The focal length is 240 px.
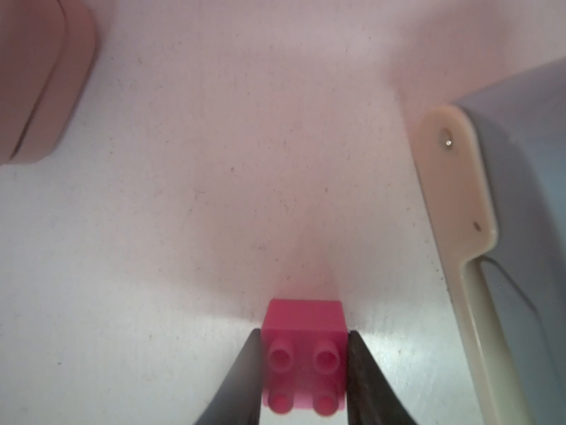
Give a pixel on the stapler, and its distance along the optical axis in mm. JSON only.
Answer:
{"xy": [548, 220], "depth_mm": 46}

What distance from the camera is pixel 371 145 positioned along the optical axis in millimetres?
91

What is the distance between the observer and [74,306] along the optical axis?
0.389 feet

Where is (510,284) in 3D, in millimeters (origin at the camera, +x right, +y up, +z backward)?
(63, -19, -61)

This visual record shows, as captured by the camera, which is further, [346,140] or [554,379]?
[346,140]

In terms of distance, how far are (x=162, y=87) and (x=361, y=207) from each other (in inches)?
3.60

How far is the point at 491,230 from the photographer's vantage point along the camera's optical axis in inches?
2.32

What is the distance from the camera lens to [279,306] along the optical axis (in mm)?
102

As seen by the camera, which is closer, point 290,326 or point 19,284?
point 290,326

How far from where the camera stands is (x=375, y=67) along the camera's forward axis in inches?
3.36

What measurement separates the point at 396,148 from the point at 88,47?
119 millimetres

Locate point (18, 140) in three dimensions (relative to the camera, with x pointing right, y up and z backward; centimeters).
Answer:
(-9.3, 2.4, -9.1)

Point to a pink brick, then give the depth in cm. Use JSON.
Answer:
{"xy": [304, 364], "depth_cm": 8.9}

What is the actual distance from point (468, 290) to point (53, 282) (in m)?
0.177

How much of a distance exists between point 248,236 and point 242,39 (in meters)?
0.072

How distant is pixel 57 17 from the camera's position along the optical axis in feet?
0.261

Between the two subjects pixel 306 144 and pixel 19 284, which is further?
pixel 19 284

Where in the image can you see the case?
[15, 84]

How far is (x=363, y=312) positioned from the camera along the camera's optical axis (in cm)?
10.3

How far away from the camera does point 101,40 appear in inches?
3.83
